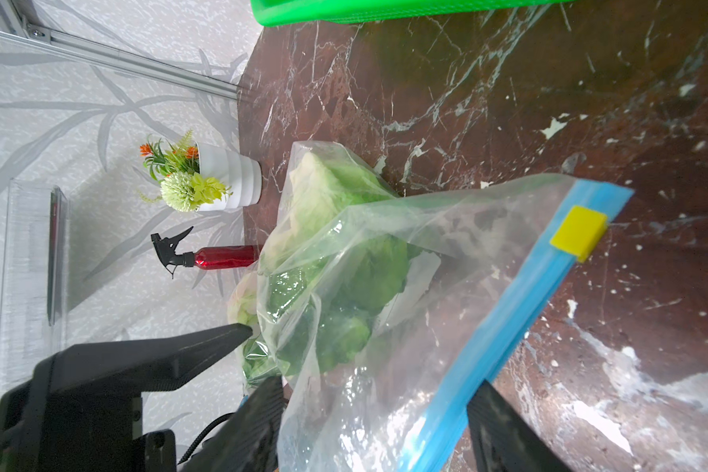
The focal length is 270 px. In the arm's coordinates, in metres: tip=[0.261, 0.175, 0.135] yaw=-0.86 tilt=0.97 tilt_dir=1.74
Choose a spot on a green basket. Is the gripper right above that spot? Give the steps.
Green basket: pixel (334, 12)
Spot straight below the gripper: (527, 318)
Offset right in the image ~ -0.077 m
Offset up in the image ~ 0.181 m
Image right, in the arm's axes = (cos(yaw), sin(yaw)) = (cos(-0.86), sin(-0.86)) = (0.652, -0.758)
Image up, in the arm's axes = (-sin(yaw), cos(yaw)) = (0.758, 0.652)
Move = offset right * image right + offset up * image up = -0.077 * (0.652, -0.758) + 0.181 * (0.758, 0.652) = (0.087, 0.176) m
Target = tip + move = (0.261, 0.175) + (0.087, 0.176) = (0.348, 0.351) m
Length of the move = sqrt(0.087**2 + 0.176**2) = 0.196 m
Lined up (within 0.02 m)? 0.196 >= 0.02, so no
